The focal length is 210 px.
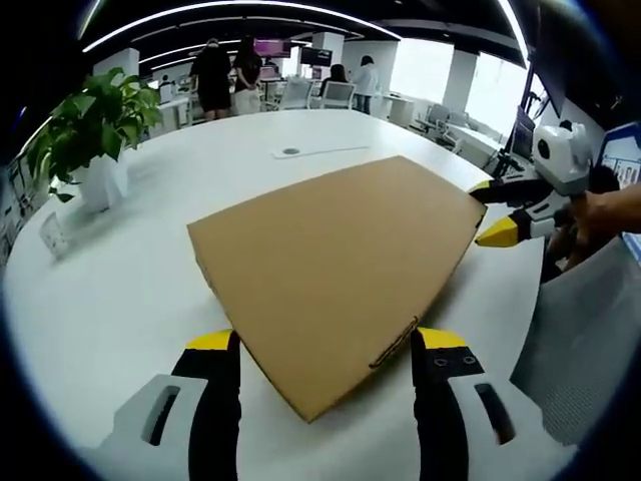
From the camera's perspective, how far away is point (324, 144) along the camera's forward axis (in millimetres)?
547

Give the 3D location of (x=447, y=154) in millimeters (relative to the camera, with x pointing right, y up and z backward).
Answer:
(471, 331, -692)

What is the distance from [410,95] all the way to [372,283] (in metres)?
5.823

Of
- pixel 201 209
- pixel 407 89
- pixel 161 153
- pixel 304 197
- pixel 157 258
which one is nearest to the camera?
pixel 304 197

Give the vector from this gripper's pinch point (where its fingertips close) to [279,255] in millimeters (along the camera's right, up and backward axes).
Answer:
(-26, 41, 0)

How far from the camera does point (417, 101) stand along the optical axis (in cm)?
410.9

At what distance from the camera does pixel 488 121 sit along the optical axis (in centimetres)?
301.4

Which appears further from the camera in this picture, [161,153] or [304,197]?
[161,153]

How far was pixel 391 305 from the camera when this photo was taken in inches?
4.29

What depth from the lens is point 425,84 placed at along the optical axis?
3.737 metres

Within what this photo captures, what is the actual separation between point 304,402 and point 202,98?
9.440 feet

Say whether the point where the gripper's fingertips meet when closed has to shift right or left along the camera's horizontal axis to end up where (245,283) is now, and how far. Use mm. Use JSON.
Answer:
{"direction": "left", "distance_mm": 42}

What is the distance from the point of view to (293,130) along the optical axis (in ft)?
2.091

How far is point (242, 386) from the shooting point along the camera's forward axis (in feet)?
0.458

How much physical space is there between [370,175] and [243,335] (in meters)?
0.181

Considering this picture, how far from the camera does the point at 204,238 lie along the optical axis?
0.422 feet

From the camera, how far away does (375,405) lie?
0.138 m

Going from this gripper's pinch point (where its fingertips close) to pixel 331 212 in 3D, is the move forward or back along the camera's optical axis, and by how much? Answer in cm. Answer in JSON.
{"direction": "forward", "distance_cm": 3.2}

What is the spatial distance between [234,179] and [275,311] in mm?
347

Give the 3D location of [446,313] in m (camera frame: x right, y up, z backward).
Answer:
(0.140, -0.087, -0.211)

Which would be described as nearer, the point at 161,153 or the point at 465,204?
the point at 465,204

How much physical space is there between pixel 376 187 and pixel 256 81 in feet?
9.202

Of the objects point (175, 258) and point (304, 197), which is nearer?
point (304, 197)

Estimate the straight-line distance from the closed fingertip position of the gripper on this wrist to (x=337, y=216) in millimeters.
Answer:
73

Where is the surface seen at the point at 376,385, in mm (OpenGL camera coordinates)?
(43, -130, -153)

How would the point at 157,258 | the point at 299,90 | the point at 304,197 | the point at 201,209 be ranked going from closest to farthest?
the point at 304,197
the point at 157,258
the point at 201,209
the point at 299,90

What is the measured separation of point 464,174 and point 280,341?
27.73 inches
